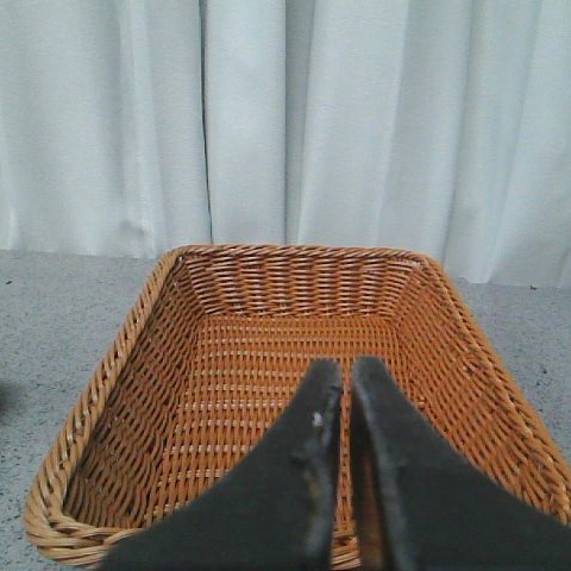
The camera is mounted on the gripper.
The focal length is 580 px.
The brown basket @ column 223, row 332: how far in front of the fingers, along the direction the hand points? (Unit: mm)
341 mm
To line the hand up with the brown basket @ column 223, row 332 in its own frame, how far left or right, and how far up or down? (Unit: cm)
left by 9.6 cm, then down by 15.4 cm
